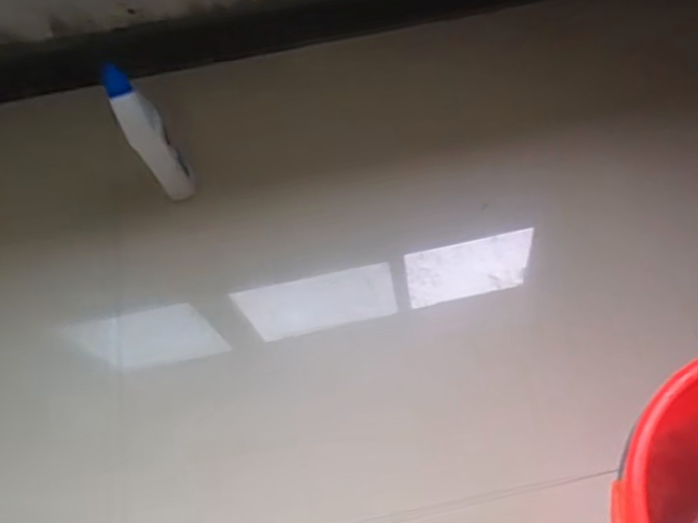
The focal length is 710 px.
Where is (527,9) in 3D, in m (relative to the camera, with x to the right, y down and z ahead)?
(0.307, -0.431, 1.177)

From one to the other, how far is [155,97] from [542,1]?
659mm

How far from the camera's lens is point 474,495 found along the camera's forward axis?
0.863 meters

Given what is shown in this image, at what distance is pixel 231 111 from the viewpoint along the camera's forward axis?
1215 mm

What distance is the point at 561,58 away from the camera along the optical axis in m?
1.250

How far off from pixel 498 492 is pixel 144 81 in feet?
2.701

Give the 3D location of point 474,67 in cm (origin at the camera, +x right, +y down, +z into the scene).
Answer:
(22.8, -34.9, 125.1)

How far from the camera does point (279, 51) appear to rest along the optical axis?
3.861 ft

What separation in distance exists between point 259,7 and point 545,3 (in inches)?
18.66

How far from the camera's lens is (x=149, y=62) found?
117.6cm

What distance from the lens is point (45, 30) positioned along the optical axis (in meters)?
1.114

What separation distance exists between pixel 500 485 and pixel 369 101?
2.308 feet

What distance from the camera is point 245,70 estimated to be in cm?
119.3

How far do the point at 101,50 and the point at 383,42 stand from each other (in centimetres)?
44.1

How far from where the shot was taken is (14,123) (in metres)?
1.186

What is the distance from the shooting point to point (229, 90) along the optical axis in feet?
3.940

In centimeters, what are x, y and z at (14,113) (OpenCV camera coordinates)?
(-51.6, -23.2, 118.6)

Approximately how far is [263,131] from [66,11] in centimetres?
33.6
